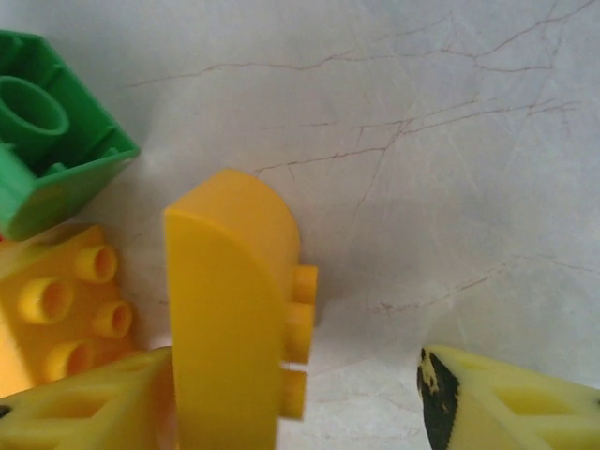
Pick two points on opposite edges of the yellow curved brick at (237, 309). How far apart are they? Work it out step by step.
Actual span ≈ 2.6 cm
Endpoints: (169, 313), (313, 306)
Span in pixels = sqrt((313 - 169)^2 + (313 - 306)^2) = 144 px
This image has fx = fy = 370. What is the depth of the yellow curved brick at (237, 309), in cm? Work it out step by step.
Distance from the camera = focal length * actual span / span in pixels = 370 * 2.6 / 144 = 6.7 cm
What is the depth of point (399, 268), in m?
0.087
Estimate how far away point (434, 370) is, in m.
0.082
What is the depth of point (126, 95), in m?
0.081
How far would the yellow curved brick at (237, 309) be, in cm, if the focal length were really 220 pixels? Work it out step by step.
Distance from the camera = focal length * actual span / span in pixels = 220 * 2.6 / 144 = 4.0 cm
